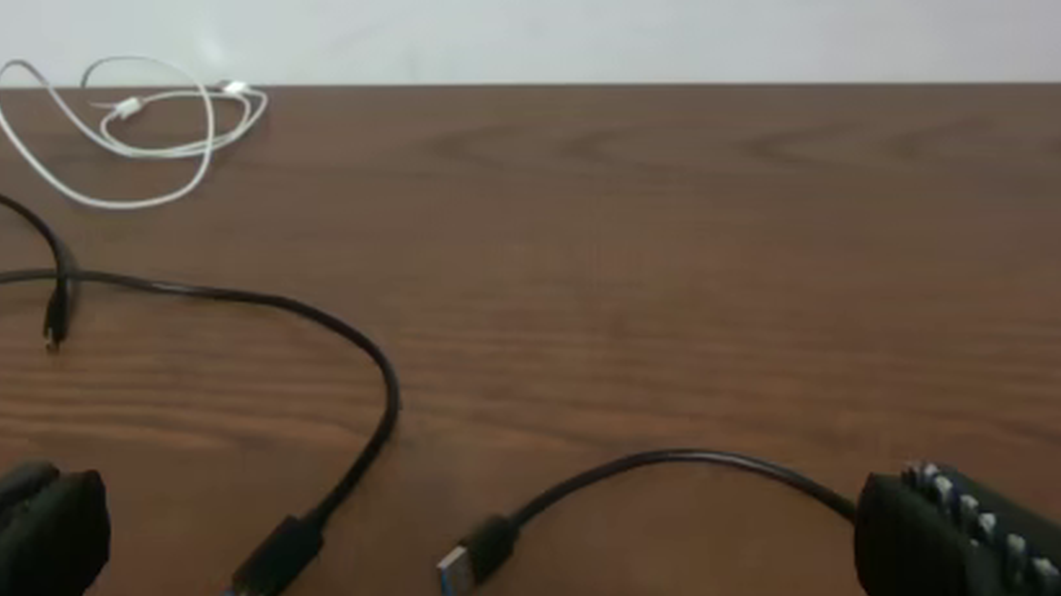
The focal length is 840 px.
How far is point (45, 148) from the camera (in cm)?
53.3
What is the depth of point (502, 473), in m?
0.31
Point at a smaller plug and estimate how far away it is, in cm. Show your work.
Location: (478, 553)
Endpoints: (442, 589), (512, 524)
Apparent size = √((512 − 442)² + (589 − 524)²) = 96 px
Real size ≈ 3.2 cm
Depth = focal length × real size ÷ apparent size = 840 × 3.2 ÷ 96 = 28.0 cm
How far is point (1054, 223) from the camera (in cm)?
44.9
